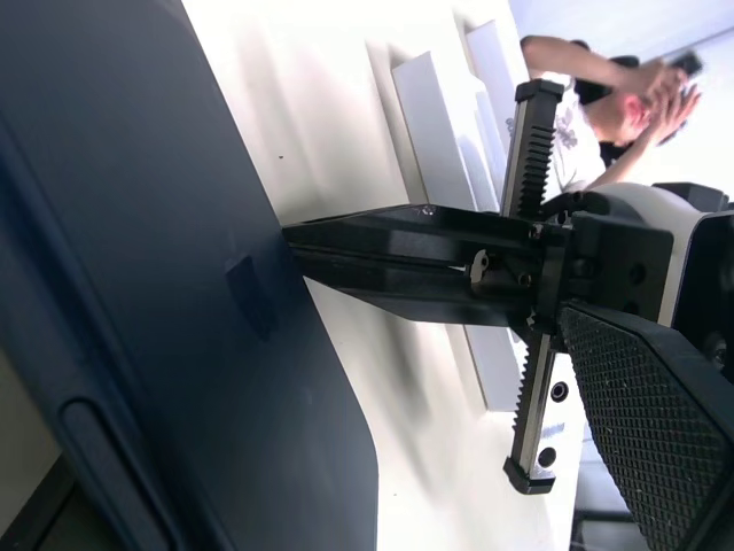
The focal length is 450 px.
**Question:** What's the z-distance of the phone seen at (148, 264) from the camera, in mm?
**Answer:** 58 millimeters.

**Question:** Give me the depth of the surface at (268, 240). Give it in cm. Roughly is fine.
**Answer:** 10 centimeters.

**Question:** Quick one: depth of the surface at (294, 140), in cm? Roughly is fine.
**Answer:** 14 centimeters.

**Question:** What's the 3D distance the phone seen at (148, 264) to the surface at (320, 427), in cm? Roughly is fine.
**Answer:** 6 centimeters.

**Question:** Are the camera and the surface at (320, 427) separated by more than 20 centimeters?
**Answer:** No.

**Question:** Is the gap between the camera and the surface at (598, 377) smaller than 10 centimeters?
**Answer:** Yes.

